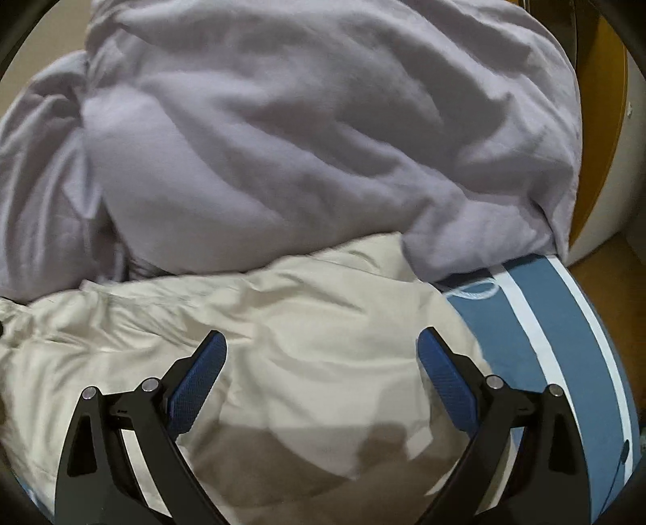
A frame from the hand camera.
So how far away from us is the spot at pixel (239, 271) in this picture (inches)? 7.2 inches
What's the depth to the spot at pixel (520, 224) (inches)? 8.0 inches
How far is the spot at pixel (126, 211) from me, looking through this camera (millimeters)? 158 millimeters
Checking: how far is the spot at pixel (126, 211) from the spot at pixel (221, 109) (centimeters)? 12.1 centimeters
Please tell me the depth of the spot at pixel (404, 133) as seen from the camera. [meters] 0.131 meters
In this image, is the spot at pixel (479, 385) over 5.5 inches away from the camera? no
